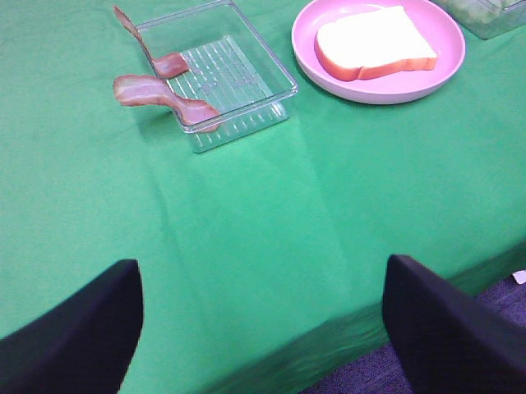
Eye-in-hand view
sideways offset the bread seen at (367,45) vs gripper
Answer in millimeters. 137 mm right.
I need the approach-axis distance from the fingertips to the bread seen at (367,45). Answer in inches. 17 in.
